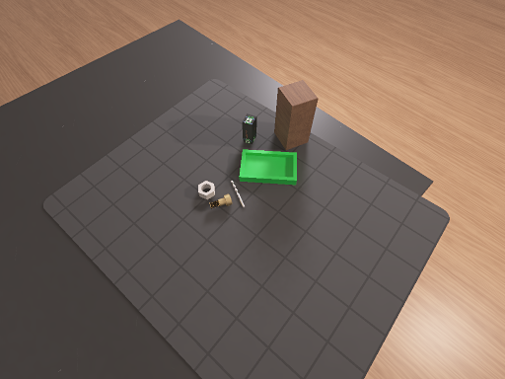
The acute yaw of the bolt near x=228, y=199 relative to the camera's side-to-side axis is 21 deg.
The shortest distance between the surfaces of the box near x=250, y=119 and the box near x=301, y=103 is 35 mm.
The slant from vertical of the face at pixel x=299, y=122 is 0 deg.
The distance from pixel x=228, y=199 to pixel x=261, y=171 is 85 mm.
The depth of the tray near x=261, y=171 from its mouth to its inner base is 8 mm.
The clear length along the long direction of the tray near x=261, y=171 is 86 mm.
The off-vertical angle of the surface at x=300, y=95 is 90 deg.
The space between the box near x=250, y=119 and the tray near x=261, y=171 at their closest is 24 mm.
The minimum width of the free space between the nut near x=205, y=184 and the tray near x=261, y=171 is 45 mm.
